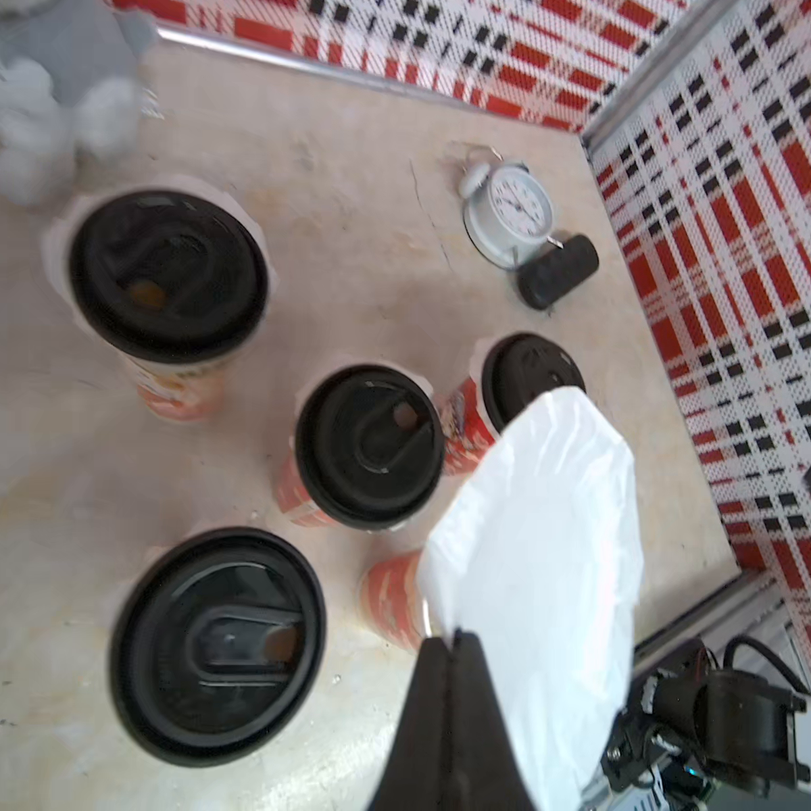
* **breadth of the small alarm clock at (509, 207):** 12.1cm
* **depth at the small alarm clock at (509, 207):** 57.9cm
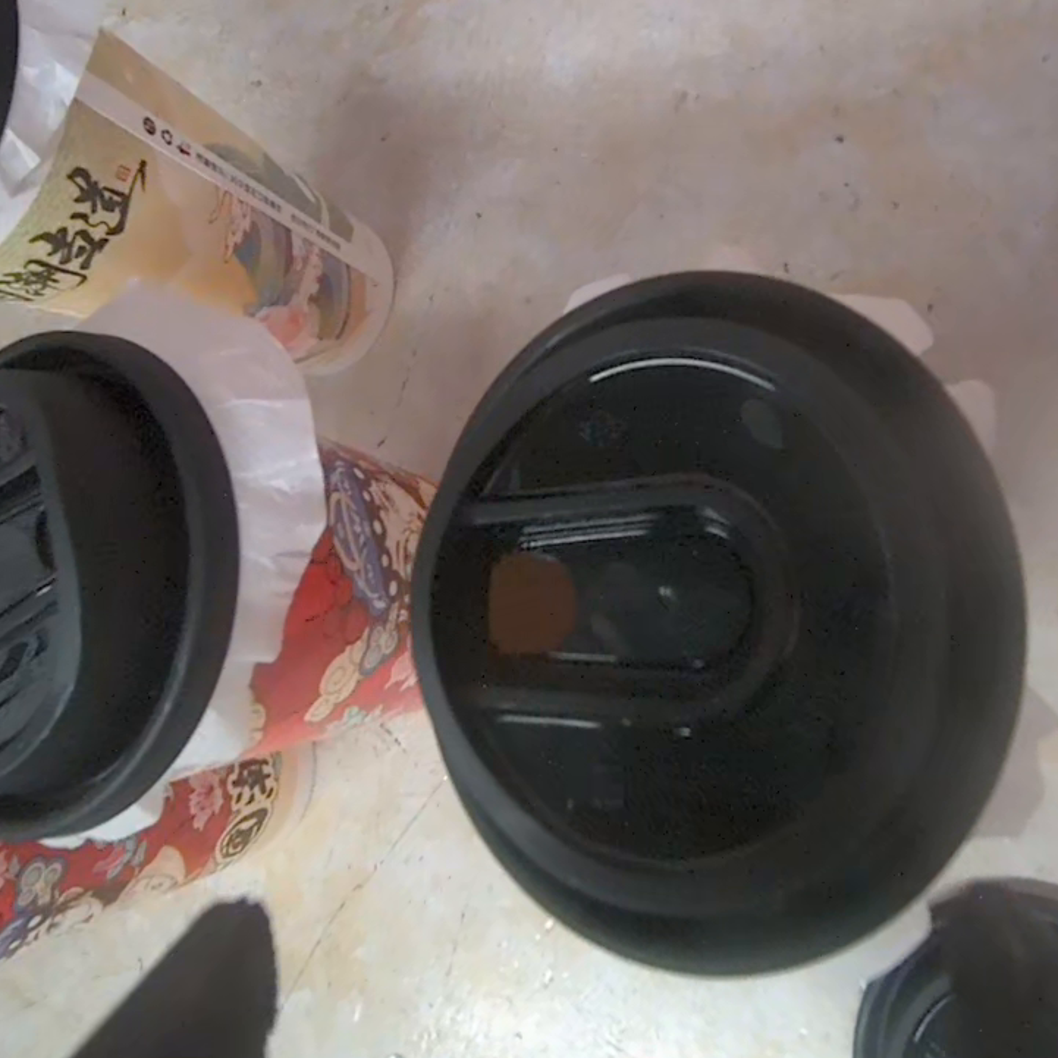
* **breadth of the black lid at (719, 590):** 7.8cm
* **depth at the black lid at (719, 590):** 12.9cm
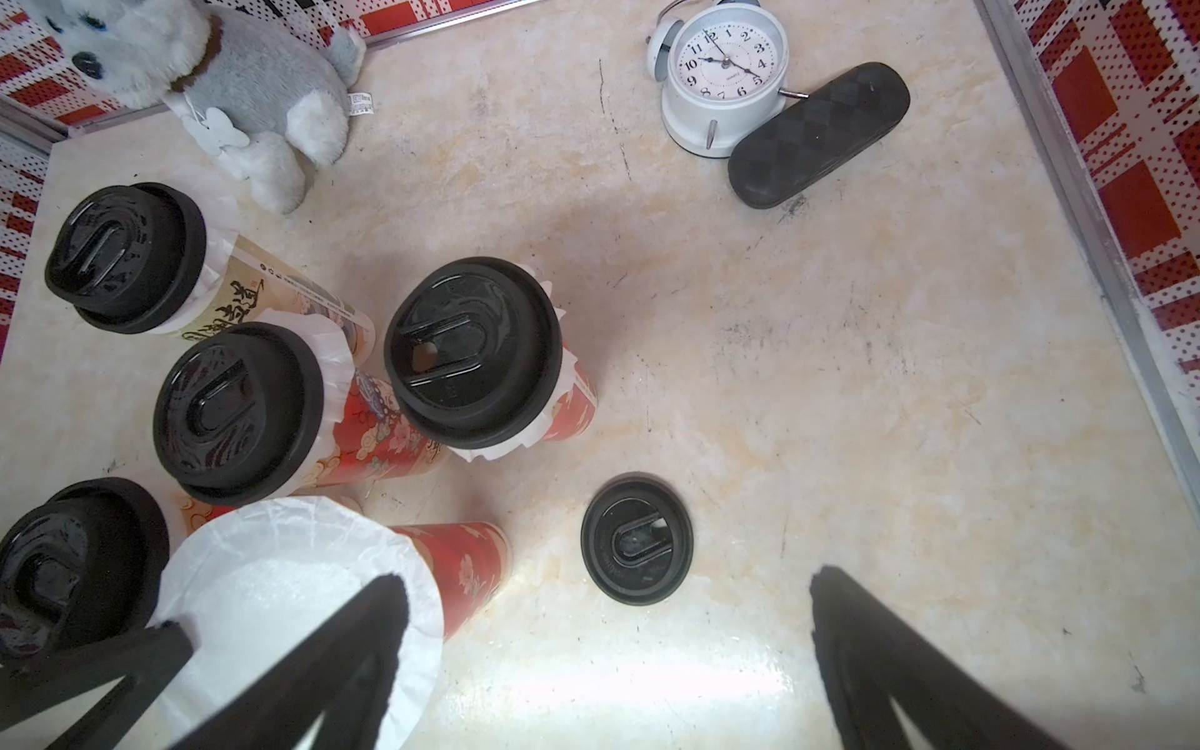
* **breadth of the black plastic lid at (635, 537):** 8.7cm
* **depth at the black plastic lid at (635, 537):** 32.6cm
